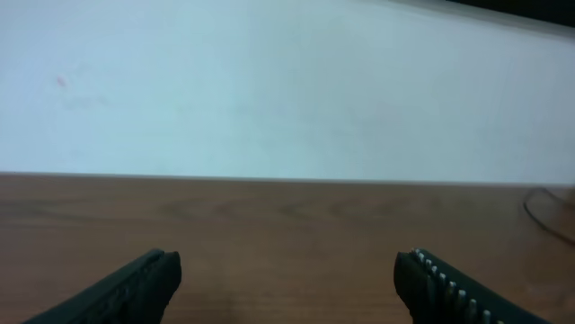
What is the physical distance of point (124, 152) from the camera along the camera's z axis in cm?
53.1

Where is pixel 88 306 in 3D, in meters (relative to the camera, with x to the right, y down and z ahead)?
(-0.042, 0.030, 0.060)

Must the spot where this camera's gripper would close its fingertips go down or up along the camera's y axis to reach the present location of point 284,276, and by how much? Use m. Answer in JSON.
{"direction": "down", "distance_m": 0.124}

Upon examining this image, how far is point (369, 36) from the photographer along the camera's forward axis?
20.58 inches

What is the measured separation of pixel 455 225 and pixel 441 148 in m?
0.189

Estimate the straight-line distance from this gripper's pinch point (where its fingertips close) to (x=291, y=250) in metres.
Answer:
0.369

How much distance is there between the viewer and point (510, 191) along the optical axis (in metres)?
0.774

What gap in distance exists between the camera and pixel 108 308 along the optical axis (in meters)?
0.065

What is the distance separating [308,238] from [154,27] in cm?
41.2

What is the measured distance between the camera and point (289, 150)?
23.61 inches

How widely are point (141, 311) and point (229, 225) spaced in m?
0.405

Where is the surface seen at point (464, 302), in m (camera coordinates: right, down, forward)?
(0.040, 0.032, 0.066)

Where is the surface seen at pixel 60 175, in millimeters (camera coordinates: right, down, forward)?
(-411, 23, 518)

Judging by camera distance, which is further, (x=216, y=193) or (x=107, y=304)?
(x=216, y=193)

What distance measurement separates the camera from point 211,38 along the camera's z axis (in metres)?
0.471

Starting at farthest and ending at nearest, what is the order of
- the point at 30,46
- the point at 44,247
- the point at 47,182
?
1. the point at 47,182
2. the point at 30,46
3. the point at 44,247

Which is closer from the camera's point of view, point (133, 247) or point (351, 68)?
point (133, 247)

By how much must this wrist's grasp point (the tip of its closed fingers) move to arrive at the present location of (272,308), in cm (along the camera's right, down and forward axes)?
(-2.0, 14.5, 26.2)

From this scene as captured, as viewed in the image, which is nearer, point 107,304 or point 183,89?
point 107,304

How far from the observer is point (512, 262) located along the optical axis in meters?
0.511

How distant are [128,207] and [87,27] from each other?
0.281 m

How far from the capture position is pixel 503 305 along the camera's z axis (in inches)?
2.40

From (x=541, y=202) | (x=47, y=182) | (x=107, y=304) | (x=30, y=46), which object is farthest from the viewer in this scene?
(x=541, y=202)

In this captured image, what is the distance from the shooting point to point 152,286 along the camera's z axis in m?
0.084

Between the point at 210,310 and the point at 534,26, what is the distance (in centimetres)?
77.7

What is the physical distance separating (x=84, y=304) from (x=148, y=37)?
0.486m

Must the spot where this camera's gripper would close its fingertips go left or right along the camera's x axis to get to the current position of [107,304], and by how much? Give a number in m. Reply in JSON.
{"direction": "left", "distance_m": 0.040}
